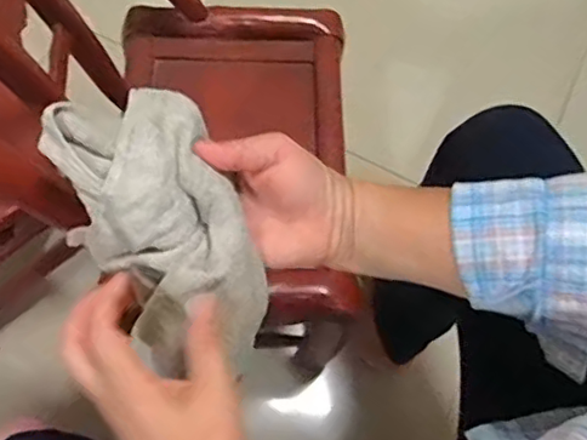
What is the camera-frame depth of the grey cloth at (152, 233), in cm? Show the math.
Opposite edges: (131, 90), (236, 377)
Real size across the line of sight: about 19.2 cm
Apparent size = sqrt((236 - 131)^2 + (377 - 90)^2) = 306 px
Focal length: about 700 px
Distance from the camera = focal length * real size / apparent size = 700 * 19.2 / 306 = 43.9 cm
